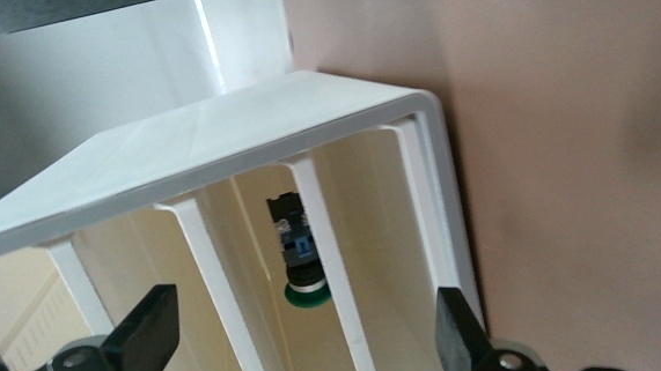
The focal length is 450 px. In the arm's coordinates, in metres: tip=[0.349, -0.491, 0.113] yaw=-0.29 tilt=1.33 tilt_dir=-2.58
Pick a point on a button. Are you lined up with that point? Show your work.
Button: pixel (296, 259)
Going straight down, the gripper lands at: (573, 207)
Gap right in the picture ≈ -0.074 m
Gap up in the picture ≈ -0.117 m
Picture right, in the arm's axes = (cos(yaw), sin(yaw)) = (cos(-0.29), sin(-0.29)) = (0.958, -0.286)
Picture up, in the arm's axes = (-sin(yaw), cos(yaw)) = (0.286, 0.958)
Move = gap right · picture right + gap up · picture up = -0.074 · (0.958, -0.286) + (-0.117) · (0.286, 0.958) = (-0.104, -0.091) m
New position = tip + move = (0.349, -0.491) + (-0.104, -0.091) = (0.245, -0.582) m
Length of the move = √((-0.104)² + (-0.091)²) = 0.138 m
Lined up (within 0.02 m)? 0.138 ≥ 0.02, so no
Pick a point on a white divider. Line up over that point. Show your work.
White divider: pixel (329, 264)
Going straight down, the gripper lands at: (573, 207)
Gap right in the picture ≈ -0.051 m
Gap up in the picture ≈ -0.089 m
Picture right, in the arm's axes = (cos(yaw), sin(yaw)) = (cos(-0.29), sin(-0.29)) = (0.958, -0.286)
Picture up, in the arm's axes = (-sin(yaw), cos(yaw)) = (0.286, 0.958)
Move = gap right · picture right + gap up · picture up = -0.051 · (0.958, -0.286) + (-0.089) · (0.286, 0.958) = (-0.074, -0.071) m
New position = tip + move = (0.349, -0.491) + (-0.074, -0.071) = (0.275, -0.562) m
Length of the move = √((-0.074)² + (-0.071)²) = 0.103 m
Lined up before moving (within 0.02 m)? 0.103 ≥ 0.02, so no
